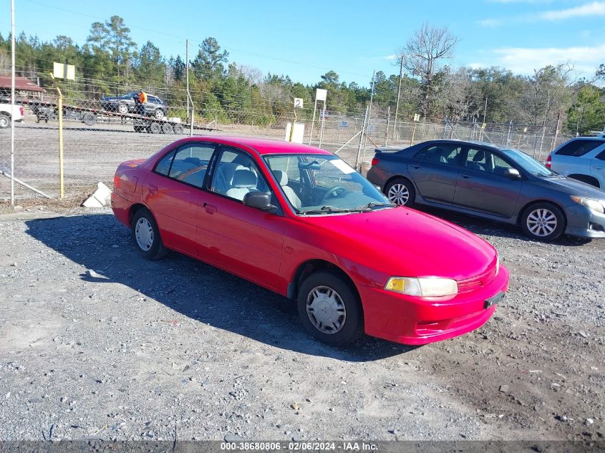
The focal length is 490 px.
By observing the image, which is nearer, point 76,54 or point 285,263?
point 285,263

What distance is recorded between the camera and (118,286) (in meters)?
5.20

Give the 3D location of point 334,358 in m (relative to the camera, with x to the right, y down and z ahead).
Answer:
(0.25, 1.06, 3.94)

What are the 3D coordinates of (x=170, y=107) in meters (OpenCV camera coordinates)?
(-7.37, -6.65, 27.62)

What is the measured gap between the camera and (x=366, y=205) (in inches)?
194

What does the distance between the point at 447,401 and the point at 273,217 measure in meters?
2.09

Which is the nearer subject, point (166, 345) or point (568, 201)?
point (166, 345)

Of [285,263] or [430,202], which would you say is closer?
[285,263]

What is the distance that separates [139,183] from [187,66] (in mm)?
24976

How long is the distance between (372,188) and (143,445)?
11.6ft

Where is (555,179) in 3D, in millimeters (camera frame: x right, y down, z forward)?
(4336, -798, 8469)

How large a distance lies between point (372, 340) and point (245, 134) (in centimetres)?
2244

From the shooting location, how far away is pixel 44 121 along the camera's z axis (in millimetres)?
29578

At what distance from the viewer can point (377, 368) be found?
3840mm

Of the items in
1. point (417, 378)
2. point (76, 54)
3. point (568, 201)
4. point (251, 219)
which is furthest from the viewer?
point (76, 54)

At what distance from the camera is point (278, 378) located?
11.8 ft

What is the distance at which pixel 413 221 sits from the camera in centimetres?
469

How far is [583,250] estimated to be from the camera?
798cm

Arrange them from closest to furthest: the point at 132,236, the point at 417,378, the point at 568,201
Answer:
the point at 417,378
the point at 132,236
the point at 568,201

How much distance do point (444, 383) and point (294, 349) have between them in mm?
1196

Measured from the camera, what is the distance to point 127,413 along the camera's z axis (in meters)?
3.08

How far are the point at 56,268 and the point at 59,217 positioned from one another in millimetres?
2585

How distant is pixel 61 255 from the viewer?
6109 millimetres
